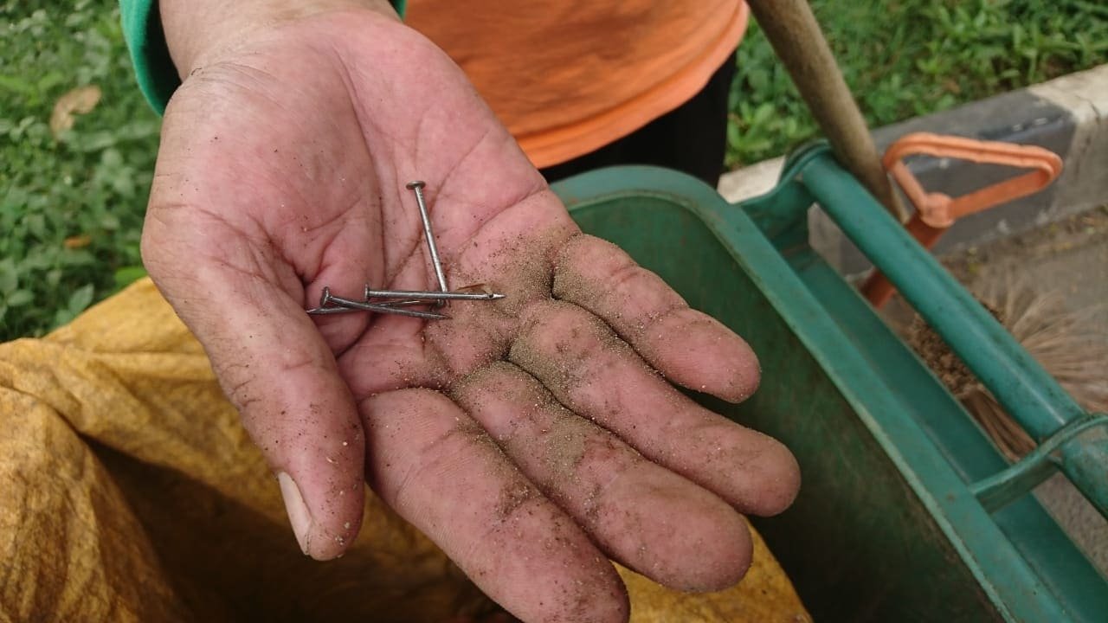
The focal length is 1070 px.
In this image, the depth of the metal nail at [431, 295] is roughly 29.8 centimetres.
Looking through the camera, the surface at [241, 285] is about 25.8 centimetres away.
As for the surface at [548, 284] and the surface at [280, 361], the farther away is the surface at [548, 284].
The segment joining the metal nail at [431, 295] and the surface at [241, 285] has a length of 5.8 centimetres.
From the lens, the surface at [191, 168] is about 27.1 centimetres away.
